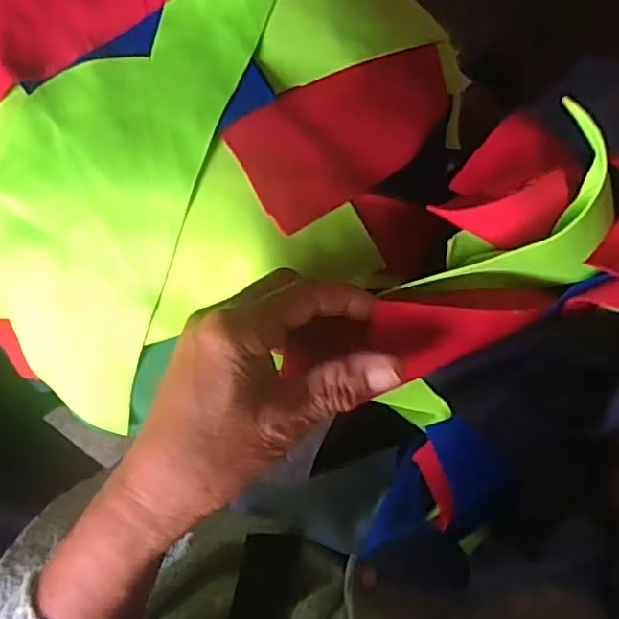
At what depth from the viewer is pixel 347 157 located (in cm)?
35.4

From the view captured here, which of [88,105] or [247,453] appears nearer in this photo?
[247,453]

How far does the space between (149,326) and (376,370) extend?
151 millimetres

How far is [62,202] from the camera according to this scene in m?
0.342

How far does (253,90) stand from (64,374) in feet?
0.660

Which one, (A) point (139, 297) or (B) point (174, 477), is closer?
(B) point (174, 477)

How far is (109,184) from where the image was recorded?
33.9cm

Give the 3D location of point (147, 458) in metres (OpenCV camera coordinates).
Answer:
(-0.069, 0.062, 0.257)

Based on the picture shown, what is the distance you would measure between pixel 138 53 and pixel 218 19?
0.050 metres

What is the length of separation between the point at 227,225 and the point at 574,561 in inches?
10.30

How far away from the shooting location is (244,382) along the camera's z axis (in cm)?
25.5

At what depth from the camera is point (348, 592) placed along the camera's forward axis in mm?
320

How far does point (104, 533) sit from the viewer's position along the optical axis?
0.836 feet

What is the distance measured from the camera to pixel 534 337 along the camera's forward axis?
0.295 meters

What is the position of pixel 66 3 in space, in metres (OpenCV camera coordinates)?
(-0.144, -0.180, 0.359)

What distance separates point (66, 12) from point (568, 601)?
43.1cm

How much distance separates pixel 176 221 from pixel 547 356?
0.198 m

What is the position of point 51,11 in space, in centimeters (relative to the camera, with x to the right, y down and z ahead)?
(-15.4, -17.5, 35.9)

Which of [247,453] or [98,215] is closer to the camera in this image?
[247,453]

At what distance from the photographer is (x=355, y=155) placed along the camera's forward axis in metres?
0.355

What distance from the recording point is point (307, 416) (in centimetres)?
26.3
